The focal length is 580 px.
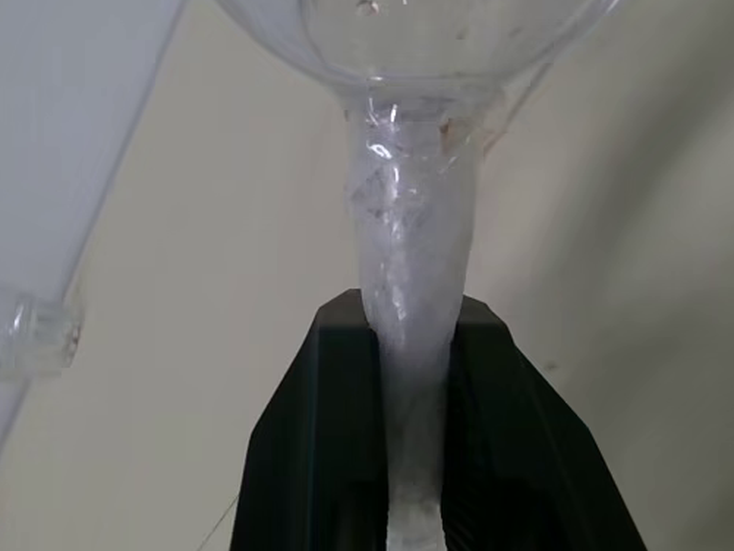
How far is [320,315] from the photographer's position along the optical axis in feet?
0.257

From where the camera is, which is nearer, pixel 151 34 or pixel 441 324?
pixel 441 324

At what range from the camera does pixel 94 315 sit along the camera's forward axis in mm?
465

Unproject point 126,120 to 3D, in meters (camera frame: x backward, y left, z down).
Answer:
(-0.524, 0.224, -0.144)

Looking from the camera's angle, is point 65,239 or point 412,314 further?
point 65,239

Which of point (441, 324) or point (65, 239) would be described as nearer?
point (441, 324)

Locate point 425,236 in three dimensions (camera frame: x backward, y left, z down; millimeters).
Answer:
(-71, -7, -5)

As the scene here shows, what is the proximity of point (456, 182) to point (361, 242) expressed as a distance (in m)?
0.014

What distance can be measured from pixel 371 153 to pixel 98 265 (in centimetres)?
48.4

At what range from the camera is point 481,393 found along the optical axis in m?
0.066

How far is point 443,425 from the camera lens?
7.5cm

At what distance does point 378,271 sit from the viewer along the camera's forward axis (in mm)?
72

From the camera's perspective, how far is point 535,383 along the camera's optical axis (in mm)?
70

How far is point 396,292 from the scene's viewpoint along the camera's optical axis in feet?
0.236

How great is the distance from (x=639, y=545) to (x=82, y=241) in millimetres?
576

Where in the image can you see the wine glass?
[409,31]

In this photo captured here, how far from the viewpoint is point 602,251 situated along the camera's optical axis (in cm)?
13.4

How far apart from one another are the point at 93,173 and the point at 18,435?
0.886ft
